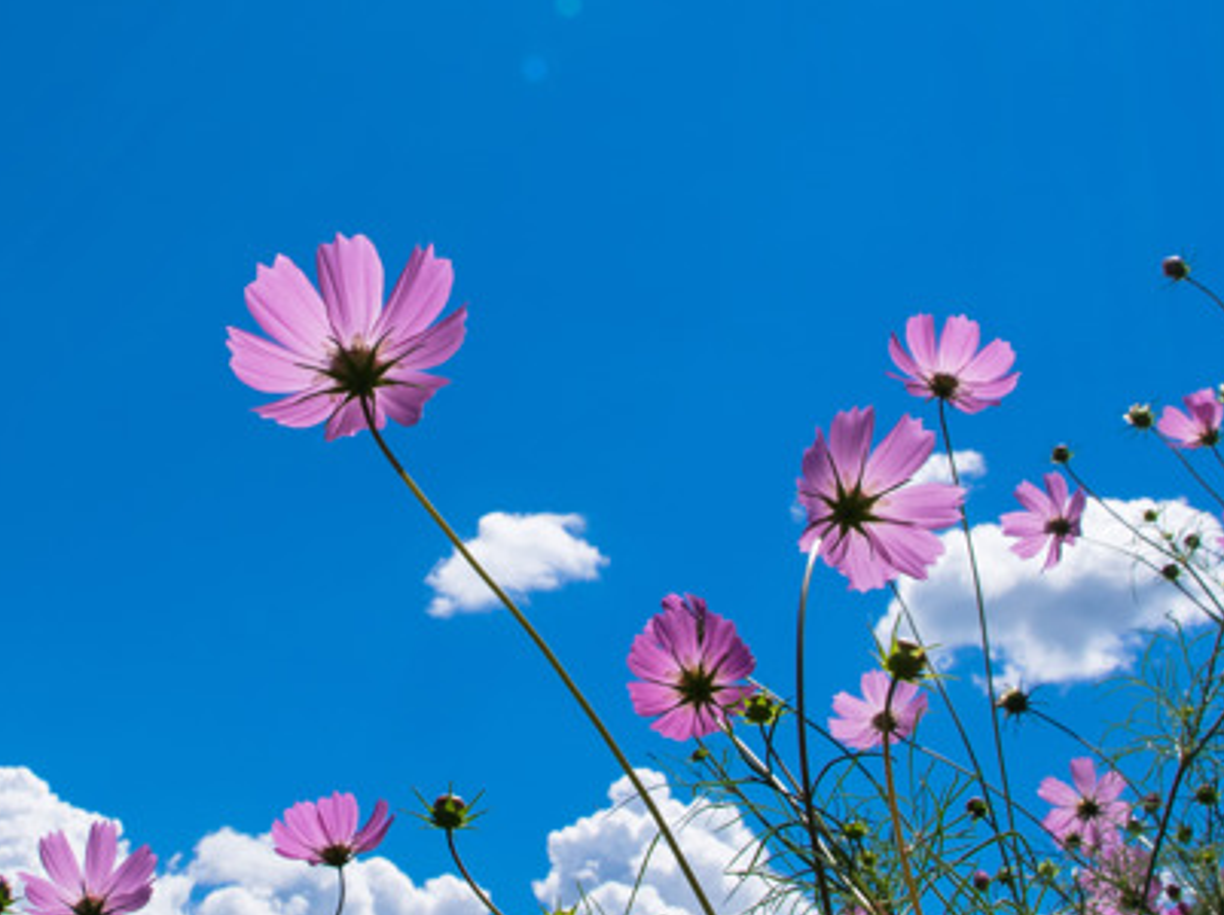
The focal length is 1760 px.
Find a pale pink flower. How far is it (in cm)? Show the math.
Pixel: (346, 337)
Endpoints: (233, 364), (465, 312)
Size in pixels = √((465 − 233)² + (364 − 312)²) = 238 px
Actual size ≈ 7.2 cm
Distance from the camera = focal length × actual size / size in pixels = 1760 × 7.2 / 238 = 53.2 cm
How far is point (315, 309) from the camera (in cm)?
53.0
